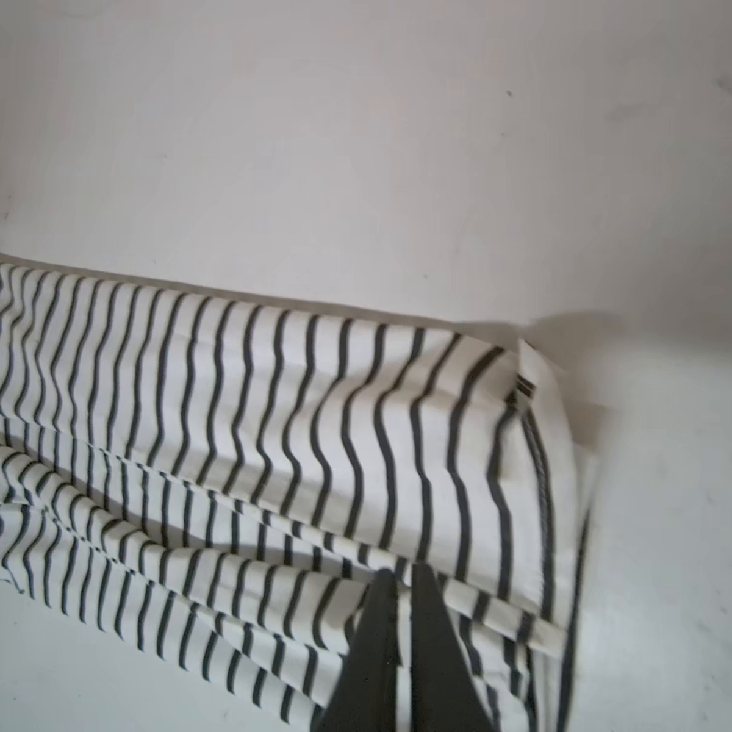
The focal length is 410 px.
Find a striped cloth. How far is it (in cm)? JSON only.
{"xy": [179, 459], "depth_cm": 25.0}
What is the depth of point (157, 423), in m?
0.256
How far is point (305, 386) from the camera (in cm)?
21.8
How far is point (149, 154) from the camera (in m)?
0.252
